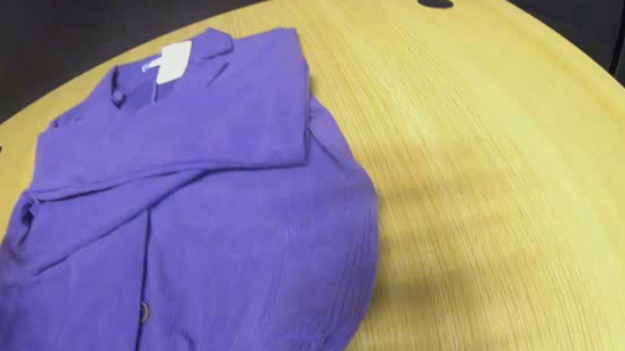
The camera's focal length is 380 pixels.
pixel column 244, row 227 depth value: 25.6 centimetres
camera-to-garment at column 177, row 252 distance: 25.3 centimetres
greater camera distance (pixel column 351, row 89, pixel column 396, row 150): Pixel column 351, row 89
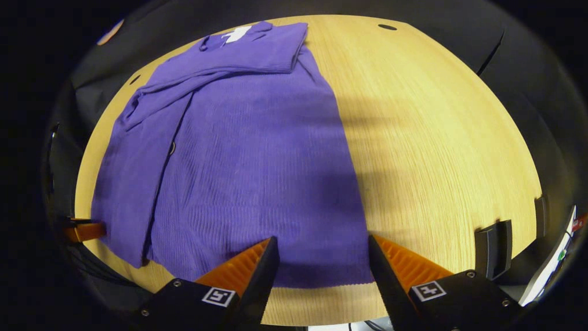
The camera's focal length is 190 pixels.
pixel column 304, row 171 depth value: 15.2 centimetres
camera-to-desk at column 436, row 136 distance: 15.8 centimetres
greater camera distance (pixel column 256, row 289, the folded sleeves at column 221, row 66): The folded sleeves at column 221, row 66
